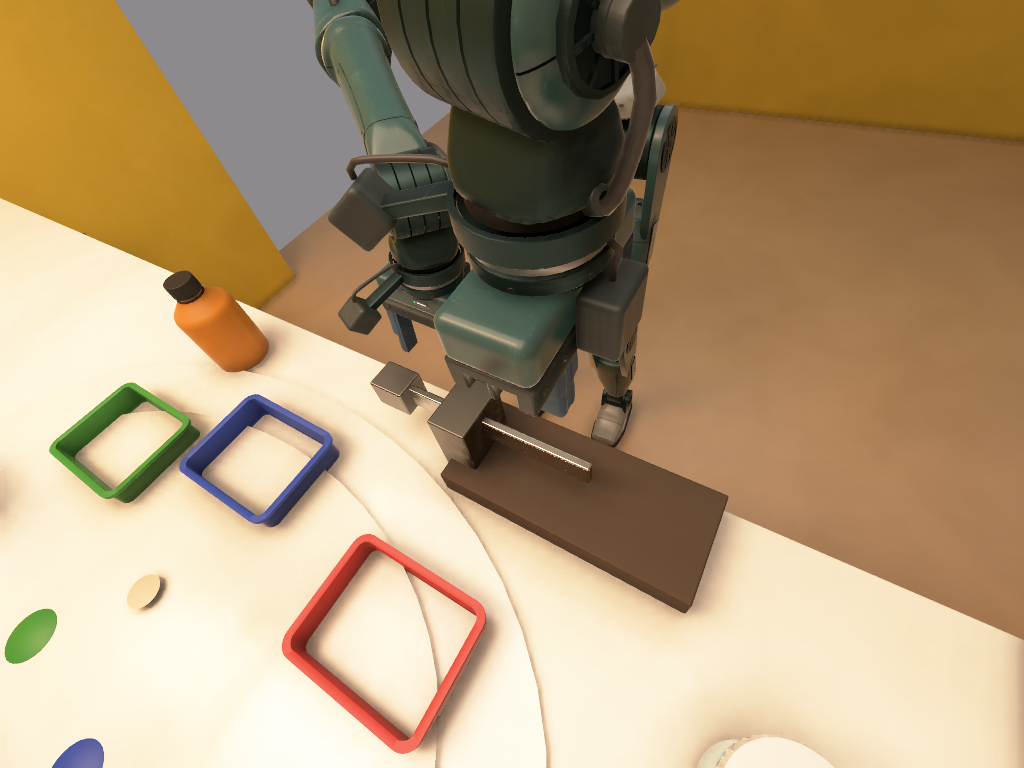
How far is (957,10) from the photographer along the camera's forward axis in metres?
1.868

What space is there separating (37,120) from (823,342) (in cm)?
246.8

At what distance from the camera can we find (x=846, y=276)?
1.716m

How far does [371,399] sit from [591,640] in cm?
34.6

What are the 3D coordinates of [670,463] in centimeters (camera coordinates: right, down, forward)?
(47.2, 23.7, 137.2)

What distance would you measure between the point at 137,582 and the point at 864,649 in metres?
0.619

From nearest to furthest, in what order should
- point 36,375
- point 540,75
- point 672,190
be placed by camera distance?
point 540,75 → point 36,375 → point 672,190

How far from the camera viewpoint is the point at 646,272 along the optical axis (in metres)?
0.198

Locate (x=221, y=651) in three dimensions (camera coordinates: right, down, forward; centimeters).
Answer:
(-24.7, 22.7, 39.2)

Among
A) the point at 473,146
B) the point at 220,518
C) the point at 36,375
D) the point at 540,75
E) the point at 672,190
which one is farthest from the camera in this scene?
the point at 672,190

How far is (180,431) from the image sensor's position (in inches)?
20.09

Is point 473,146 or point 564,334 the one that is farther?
point 564,334

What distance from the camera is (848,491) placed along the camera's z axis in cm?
125.5

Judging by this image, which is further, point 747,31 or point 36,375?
point 747,31

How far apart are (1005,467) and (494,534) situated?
1.569 m

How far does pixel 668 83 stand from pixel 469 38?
3091 millimetres

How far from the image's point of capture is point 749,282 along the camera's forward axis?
1.764 metres

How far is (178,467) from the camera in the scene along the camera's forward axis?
0.512 m

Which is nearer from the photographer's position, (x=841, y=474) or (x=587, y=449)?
(x=587, y=449)

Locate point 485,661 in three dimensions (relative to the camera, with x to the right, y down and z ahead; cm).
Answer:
(-2.1, 22.0, 36.6)

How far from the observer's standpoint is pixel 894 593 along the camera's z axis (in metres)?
0.360

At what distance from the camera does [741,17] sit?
2224 millimetres

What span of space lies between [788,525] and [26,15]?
2417 mm
